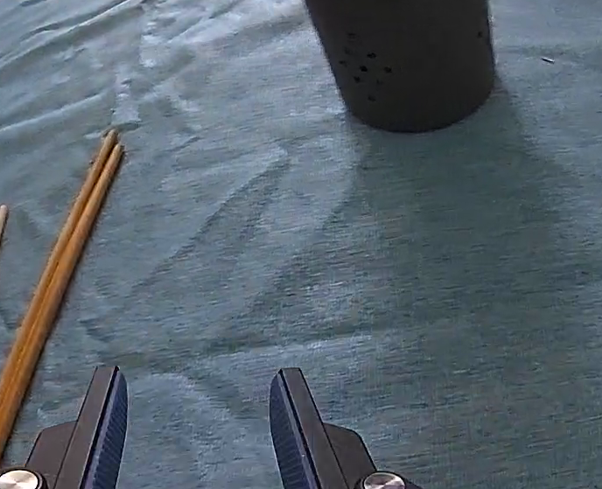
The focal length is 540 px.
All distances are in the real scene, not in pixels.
est. distance the point at (157, 136) to the point at (117, 312):
103 millimeters
the point at (157, 136) range from camera:
272 millimeters
the point at (518, 179) ↔ the point at (282, 147) distance:
104 millimeters
the point at (518, 179) distance to camera:
191 millimeters
the point at (282, 147) distance from viewpoint:
238 millimeters
range the point at (359, 186) to the point at (147, 10):
253 millimeters
depth reading for the point at (326, 178):
220 millimeters
depth at the point at (359, 186):
212 millimeters
